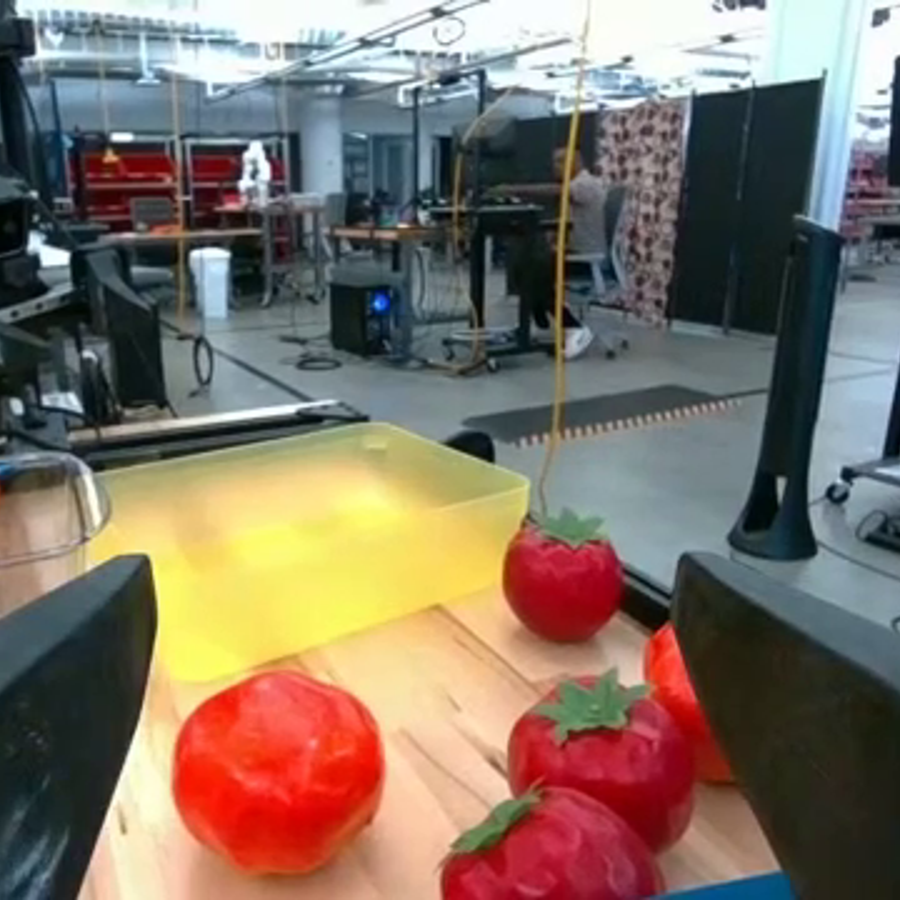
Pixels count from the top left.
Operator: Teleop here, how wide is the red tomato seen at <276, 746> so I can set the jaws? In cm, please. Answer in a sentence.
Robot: It's about 7.3 cm across.
